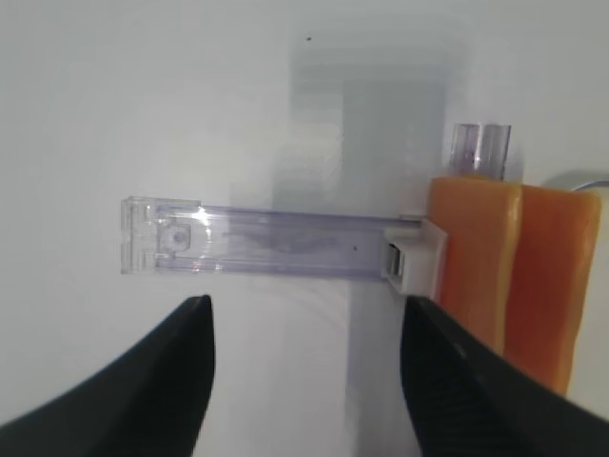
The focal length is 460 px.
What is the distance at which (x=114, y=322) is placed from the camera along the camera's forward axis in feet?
0.816

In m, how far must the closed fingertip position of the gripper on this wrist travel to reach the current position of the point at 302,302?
0.132

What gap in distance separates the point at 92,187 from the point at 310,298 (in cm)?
12.6

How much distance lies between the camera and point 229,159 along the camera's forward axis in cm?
23.5

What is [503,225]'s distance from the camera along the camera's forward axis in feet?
0.496

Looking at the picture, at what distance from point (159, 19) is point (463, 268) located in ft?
0.583

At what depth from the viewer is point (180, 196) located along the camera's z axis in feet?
0.781

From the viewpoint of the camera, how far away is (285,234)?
24.4cm

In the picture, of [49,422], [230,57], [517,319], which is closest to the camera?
[49,422]

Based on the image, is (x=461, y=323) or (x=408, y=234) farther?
(x=408, y=234)

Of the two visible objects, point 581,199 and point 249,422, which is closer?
point 581,199

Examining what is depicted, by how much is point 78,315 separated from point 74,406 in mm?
198

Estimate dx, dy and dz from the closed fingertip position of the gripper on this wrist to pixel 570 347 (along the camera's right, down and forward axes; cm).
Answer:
(8.9, 2.0, 4.0)

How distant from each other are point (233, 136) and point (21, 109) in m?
0.103

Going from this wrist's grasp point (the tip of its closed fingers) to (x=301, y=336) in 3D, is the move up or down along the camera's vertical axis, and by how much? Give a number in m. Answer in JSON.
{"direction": "down", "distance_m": 0.042}

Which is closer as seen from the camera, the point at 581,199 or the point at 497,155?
the point at 581,199

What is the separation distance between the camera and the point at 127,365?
8.3 cm

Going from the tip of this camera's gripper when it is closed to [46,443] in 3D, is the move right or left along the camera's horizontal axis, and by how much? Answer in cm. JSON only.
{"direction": "left", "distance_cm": 3.4}

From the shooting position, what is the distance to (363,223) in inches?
9.58

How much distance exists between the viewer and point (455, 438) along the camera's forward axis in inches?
3.32

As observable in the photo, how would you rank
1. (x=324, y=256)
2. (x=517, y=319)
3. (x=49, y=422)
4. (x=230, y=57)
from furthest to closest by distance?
(x=324, y=256), (x=230, y=57), (x=517, y=319), (x=49, y=422)

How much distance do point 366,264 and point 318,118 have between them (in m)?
0.080

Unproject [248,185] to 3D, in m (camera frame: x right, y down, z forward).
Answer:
(-0.029, -0.012, 0.238)

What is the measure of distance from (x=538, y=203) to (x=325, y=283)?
0.376ft

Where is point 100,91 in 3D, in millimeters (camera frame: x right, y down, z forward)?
(-100, -56, 228)

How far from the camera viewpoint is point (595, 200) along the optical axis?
0.152m

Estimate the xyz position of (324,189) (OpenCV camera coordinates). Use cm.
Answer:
(0.9, -0.9, 24.0)
